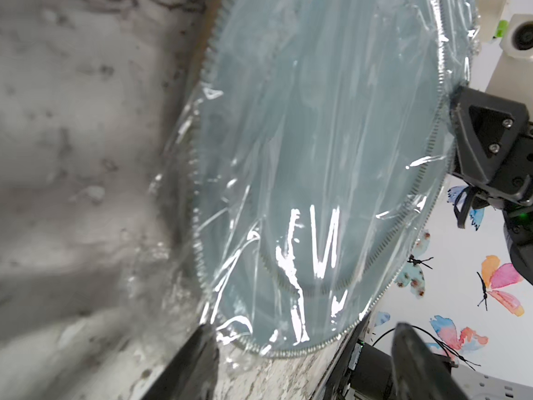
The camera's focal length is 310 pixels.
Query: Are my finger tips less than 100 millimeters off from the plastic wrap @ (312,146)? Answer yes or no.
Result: Yes.
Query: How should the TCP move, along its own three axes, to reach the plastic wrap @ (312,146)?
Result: Right 5 millimeters / up 40 millimeters / forward 43 millimeters.
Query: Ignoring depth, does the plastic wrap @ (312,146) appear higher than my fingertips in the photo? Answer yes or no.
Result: Yes.
